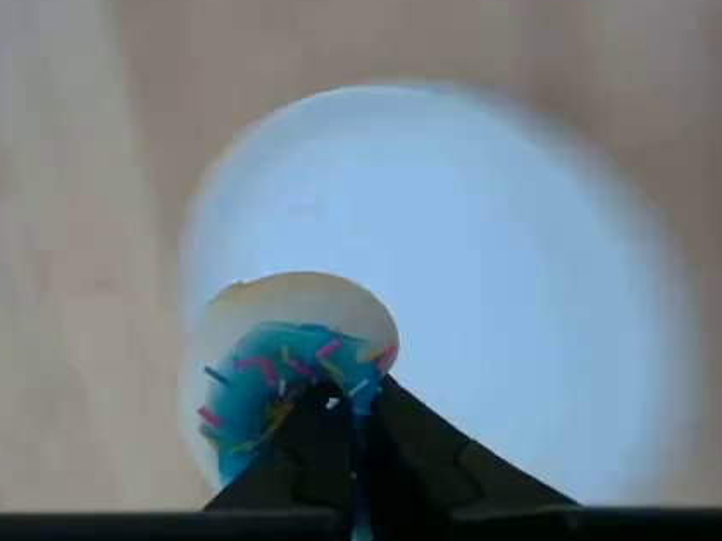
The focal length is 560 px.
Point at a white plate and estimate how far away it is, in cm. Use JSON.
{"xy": [493, 269], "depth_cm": 20.8}
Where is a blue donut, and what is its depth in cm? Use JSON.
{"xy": [286, 374], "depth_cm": 9.7}
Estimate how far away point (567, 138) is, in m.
0.187
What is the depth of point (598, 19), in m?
0.171
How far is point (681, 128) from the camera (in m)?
0.170
